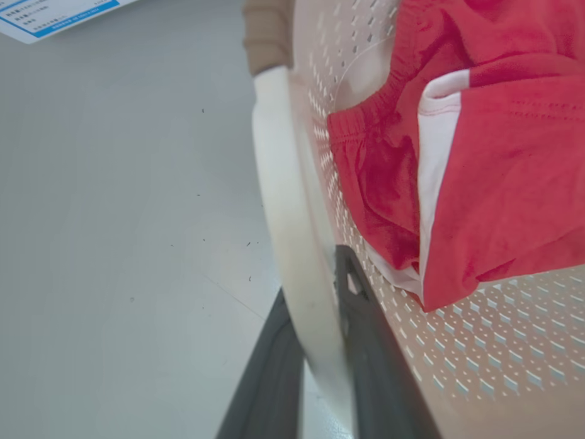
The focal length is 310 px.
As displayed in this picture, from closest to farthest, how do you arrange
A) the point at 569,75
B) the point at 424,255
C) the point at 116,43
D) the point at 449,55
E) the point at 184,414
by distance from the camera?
the point at 569,75
the point at 449,55
the point at 424,255
the point at 116,43
the point at 184,414

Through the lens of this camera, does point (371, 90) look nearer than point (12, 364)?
Yes

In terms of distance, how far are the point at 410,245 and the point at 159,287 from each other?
0.188 m

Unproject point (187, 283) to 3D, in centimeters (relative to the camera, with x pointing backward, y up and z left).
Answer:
(-24.5, -4.8, 7.9)

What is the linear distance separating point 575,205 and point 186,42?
23.0cm

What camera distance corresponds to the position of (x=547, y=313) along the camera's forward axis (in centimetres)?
16.9

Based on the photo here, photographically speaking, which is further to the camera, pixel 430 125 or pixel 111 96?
pixel 111 96

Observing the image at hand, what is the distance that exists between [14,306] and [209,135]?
0.698 feet

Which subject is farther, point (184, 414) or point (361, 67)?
point (184, 414)

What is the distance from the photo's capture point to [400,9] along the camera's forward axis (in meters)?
0.135

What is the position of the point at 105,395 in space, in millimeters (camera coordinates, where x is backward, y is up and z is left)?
(-282, -152, 160)

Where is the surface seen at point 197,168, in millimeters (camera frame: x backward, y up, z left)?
(-217, 35, 65)

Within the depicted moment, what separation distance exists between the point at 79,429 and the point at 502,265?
0.372m

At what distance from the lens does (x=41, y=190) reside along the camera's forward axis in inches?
9.04

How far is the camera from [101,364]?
27.3 cm

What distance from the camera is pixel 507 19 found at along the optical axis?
11.3 cm

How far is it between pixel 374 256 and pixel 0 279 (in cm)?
28.5

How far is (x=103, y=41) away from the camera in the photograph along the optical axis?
0.642ft

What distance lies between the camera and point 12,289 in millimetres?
257

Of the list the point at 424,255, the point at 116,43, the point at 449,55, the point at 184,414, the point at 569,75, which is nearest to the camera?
the point at 569,75

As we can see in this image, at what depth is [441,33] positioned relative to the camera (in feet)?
0.426

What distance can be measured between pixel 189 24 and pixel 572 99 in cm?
20.6

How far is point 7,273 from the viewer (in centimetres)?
25.3
